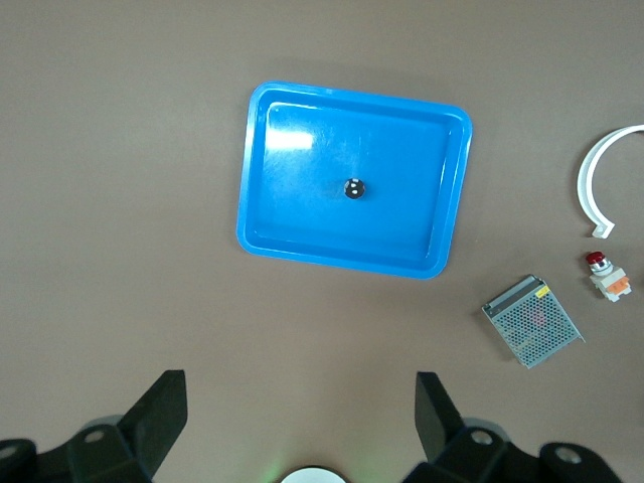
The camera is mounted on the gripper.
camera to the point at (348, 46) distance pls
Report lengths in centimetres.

roughly 58.4 centimetres

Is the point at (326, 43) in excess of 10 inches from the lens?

yes

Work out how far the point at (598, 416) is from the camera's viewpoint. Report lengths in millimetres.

roughly 677 millimetres

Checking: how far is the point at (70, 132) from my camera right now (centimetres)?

roughly 61.9 centimetres

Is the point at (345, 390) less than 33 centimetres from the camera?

no

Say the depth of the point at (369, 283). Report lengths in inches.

roughly 25.5 inches

